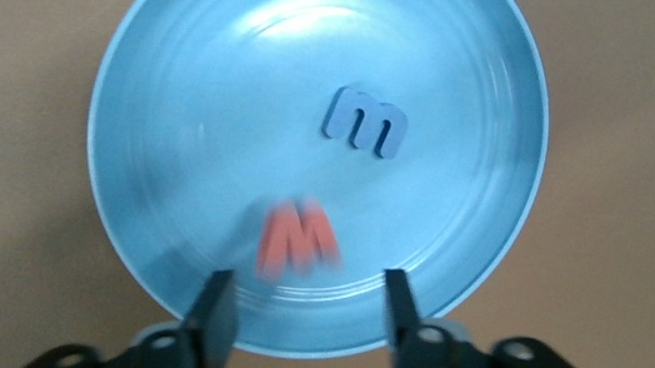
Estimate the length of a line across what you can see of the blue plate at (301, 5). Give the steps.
Physical span ≈ 19.5 cm
Opposite edges: (107, 232), (526, 27)
Apparent span = √((526 − 107)² + (232 − 27)²) = 466 px
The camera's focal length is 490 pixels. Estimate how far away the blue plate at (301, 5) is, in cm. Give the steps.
Depth = focal length × physical span ÷ apparent span = 490 × 19.5 ÷ 466 = 20.5 cm
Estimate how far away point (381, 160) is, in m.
0.230
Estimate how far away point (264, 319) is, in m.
0.223
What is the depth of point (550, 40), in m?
0.242
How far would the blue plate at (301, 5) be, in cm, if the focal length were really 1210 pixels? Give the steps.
Depth = focal length × physical span ÷ apparent span = 1210 × 19.5 ÷ 466 = 50.6 cm
